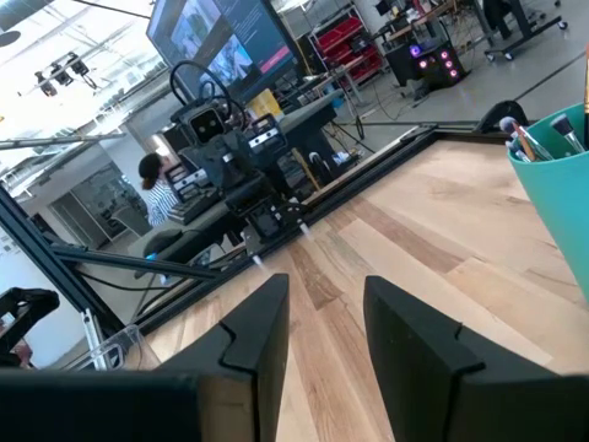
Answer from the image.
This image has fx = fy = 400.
How far from the camera would you say the surface at (x=395, y=214) is? Tell me briefly.
Answer:
I'd estimate 0.596 m.
From where this photo was taken, how far away is the surface at (x=125, y=321)? Tell me briefly.
Answer:
Depth: 0.806 m.
Need to know the nearer one: the surface at (x=535, y=77) or the surface at (x=320, y=217). Tell me briefly.
Answer:
The surface at (x=320, y=217) sits closer.
The surface at (x=199, y=271) vs the surface at (x=414, y=55): is the first one nearer the camera?
Answer:
yes
Please tell me the depth of the surface at (x=153, y=113) as seen from the camera. Tell me briefly.
Answer:
About 4.876 m from the camera.
